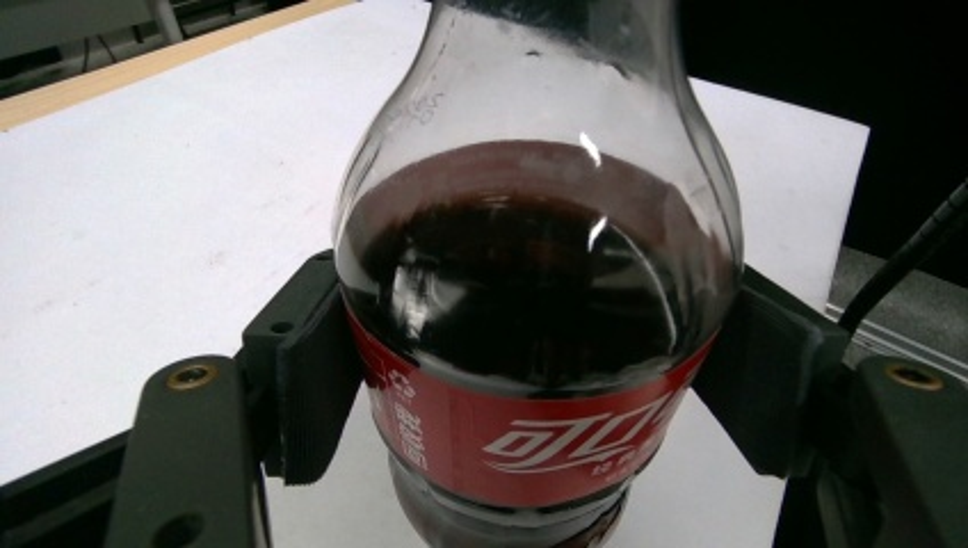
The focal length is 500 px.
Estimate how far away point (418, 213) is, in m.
0.07
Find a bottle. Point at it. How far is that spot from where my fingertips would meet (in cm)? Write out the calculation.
Where the fingertips would meet: at (529, 302), depth ≈ 11.2 cm
Bottle: at (539, 243), depth ≈ 6.5 cm
Ahead = object depth - fingertip depth = 6.5 - 11.2 = -4.7 cm
Right of the fingertips ≈ -0.3 cm
Down from the fingertips ≈ -1.1 cm
Total distance = √(ahead² + right² + down²) = √((-4.7)² + (-0.3)² + (-1.1)²) = 4.8 cm
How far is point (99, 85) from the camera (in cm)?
42.3
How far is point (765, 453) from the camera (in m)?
0.08
